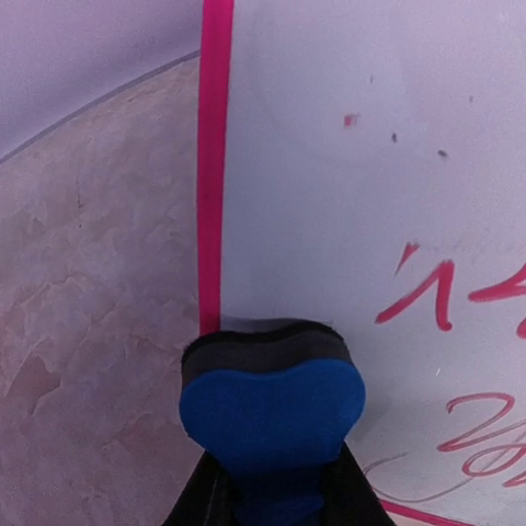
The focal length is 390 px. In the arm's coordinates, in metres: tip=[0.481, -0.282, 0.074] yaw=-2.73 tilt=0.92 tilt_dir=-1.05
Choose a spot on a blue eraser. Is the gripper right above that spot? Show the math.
Blue eraser: pixel (272, 400)
Spot straight below the gripper: (275, 455)
Offset right in the picture ≈ 0.004 m
Offset up in the picture ≈ 0.012 m
Picture right, in the arm's axes = (cos(yaw), sin(yaw)) = (cos(-2.73), sin(-2.73)) = (-0.916, -0.400)
Picture up, in the arm's axes = (-sin(yaw), cos(yaw)) = (0.400, -0.916)
Move = offset right × picture right + offset up × picture up = 0.004 × (-0.916, -0.400) + 0.012 × (0.400, -0.916) = (0.001, -0.013) m
Goal = tip + move = (0.481, -0.282) + (0.001, -0.013) = (0.482, -0.295) m
Length of the move = √(0.001² + (-0.013)²) = 0.013 m
Lined up (within 0.02 m)? 0.013 < 0.02, so yes
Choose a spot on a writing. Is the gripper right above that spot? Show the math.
Writing: pixel (511, 290)
Spot straight below the gripper: (275, 455)
Offset right in the picture ≈ 0.058 m
Offset up in the picture ≈ 0.031 m
Picture right, in the arm's axes = (cos(yaw), sin(yaw)) = (cos(-2.73), sin(-2.73)) = (-0.916, -0.400)
Picture up, in the arm's axes = (-sin(yaw), cos(yaw)) = (0.400, -0.916)
Move = offset right × picture right + offset up × picture up = 0.058 × (-0.916, -0.400) + 0.031 × (0.400, -0.916) = (-0.041, -0.052) m
Goal = tip + move = (0.481, -0.282) + (-0.041, -0.052) = (0.440, -0.334) m
Length of the move = √((-0.041)² + (-0.052)²) = 0.066 m
Lined up (within 0.02 m)? 0.066 ≥ 0.02, so no
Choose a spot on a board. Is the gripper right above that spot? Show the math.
Board: pixel (390, 197)
Spot straight below the gripper: (275, 455)
Offset right in the picture ≈ 0.030 m
Offset up in the picture ≈ 0.047 m
Picture right, in the arm's axes = (cos(yaw), sin(yaw)) = (cos(-2.73), sin(-2.73)) = (-0.916, -0.400)
Picture up, in the arm's axes = (-sin(yaw), cos(yaw)) = (0.400, -0.916)
Move = offset right × picture right + offset up × picture up = 0.030 × (-0.916, -0.400) + 0.047 × (0.400, -0.916) = (-0.009, -0.055) m
Goal = tip + move = (0.481, -0.282) + (-0.009, -0.055) = (0.472, -0.337) m
Length of the move = √((-0.009)² + (-0.055)²) = 0.056 m
Lined up (within 0.02 m)? 0.056 ≥ 0.02, so no
